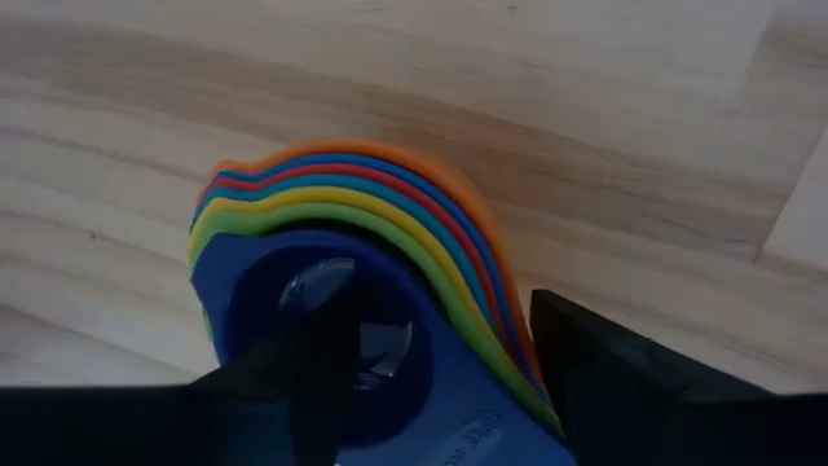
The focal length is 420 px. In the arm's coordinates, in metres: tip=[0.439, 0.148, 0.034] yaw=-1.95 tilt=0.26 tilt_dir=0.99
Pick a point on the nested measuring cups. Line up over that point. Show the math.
Nested measuring cups: at (377, 298)
Spot straight below the gripper: (455, 309)
Error right in the picture: about -0.015 m
Error up in the picture: about 0.009 m
Picture right, in the arm's axes = (cos(yaw), sin(yaw)) = (cos(-1.95), sin(-1.95)) = (-0.370, -0.929)
Picture up, in the arm's axes = (-sin(yaw), cos(yaw)) = (0.929, -0.370)
Move = error right * picture right + error up * picture up = -0.015 * (-0.370, -0.929) + 0.009 * (0.929, -0.370) = (0.014, 0.011) m
Target = tip + move = (0.439, 0.148) + (0.014, 0.011) = (0.453, 0.159) m
Distance to move = sqrt(0.014^2 + 0.011^2) = 0.018 m
Lined up before the move (within 0.02 m)? 0.018 < 0.02, so yes
